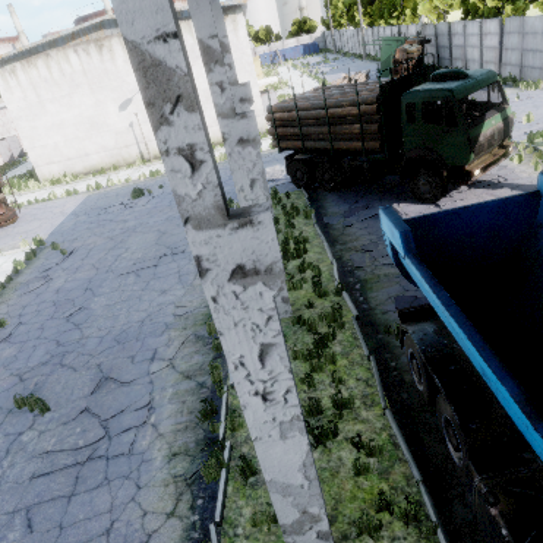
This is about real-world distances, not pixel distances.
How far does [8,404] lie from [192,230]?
928 cm

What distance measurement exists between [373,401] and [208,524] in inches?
136

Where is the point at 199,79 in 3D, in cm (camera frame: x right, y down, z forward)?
(-468, -1253, 3076)

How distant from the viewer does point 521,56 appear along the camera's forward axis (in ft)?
97.2

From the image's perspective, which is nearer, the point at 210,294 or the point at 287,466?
the point at 210,294

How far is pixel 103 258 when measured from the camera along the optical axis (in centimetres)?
1787

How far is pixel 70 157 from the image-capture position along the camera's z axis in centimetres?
3253

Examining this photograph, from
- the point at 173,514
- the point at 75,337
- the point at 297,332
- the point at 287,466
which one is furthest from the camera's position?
the point at 75,337

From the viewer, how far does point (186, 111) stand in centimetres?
360

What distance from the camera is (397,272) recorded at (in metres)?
12.3

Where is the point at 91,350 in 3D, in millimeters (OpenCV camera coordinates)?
(-4640, 2047, 12114)

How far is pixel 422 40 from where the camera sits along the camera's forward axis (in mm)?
40406

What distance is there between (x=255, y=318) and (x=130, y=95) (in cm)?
3049

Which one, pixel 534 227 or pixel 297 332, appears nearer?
pixel 534 227

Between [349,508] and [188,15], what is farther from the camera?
[188,15]

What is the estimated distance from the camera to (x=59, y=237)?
2137 cm

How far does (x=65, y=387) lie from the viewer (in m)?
10.8

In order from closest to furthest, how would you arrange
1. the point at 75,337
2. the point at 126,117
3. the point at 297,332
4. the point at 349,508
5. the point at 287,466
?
the point at 287,466 → the point at 349,508 → the point at 297,332 → the point at 75,337 → the point at 126,117

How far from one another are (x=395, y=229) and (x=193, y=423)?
513 centimetres

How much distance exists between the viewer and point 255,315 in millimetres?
4445

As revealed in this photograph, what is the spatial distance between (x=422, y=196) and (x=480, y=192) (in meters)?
1.93

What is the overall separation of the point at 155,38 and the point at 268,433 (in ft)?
13.0

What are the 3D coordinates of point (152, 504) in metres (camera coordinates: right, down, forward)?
(-1.90, 3.75, 7.53)
